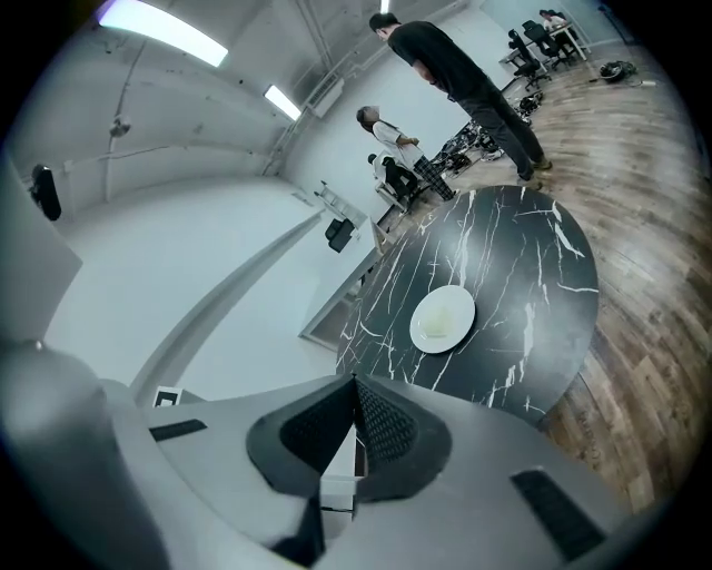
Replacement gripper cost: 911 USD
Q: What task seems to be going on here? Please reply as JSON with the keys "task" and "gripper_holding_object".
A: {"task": "possibly approaching a pale item on a plate on the table", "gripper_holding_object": false}
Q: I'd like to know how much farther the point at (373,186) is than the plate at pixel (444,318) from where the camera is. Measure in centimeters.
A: 347.1 cm.
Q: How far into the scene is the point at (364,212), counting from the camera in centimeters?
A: 419.0 cm.
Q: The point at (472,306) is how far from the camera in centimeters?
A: 27.3 cm.
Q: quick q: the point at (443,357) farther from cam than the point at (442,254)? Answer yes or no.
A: No.
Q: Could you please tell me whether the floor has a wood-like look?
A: Yes, the floor has a brown, wood-like look.
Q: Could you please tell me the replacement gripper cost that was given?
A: The replacement gripper cost given is 911 USD.
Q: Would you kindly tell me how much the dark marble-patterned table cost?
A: I'm afraid I can't tell the table's cost from the photo.
